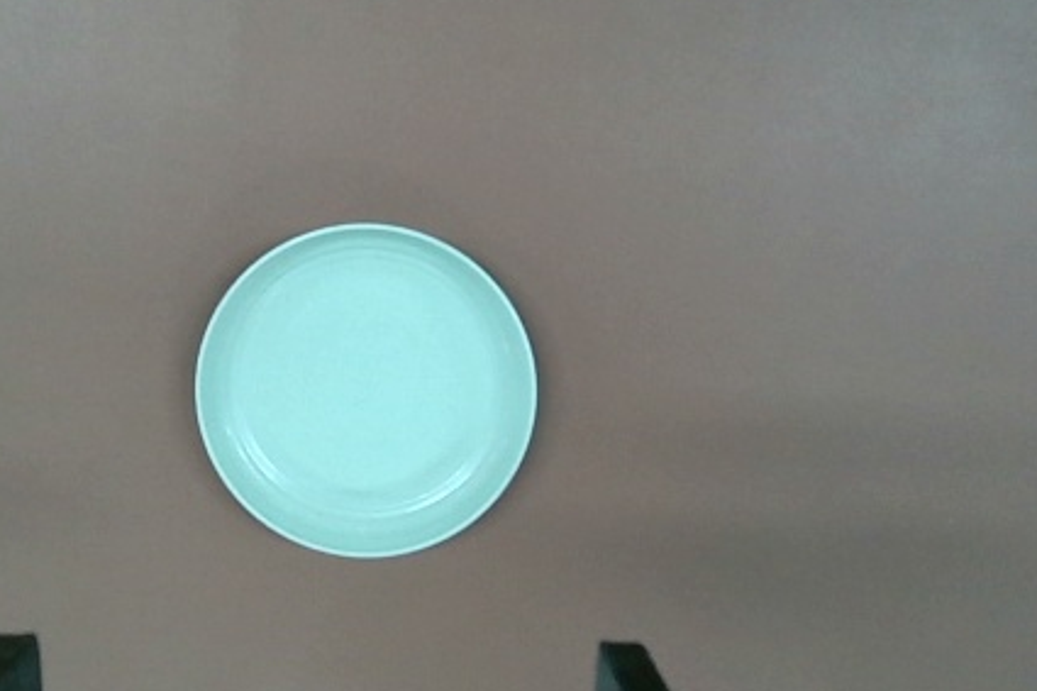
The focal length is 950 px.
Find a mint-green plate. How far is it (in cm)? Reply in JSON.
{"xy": [367, 391], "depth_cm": 56.9}
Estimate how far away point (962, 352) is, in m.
0.560
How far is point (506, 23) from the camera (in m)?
0.538
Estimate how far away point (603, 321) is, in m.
0.563
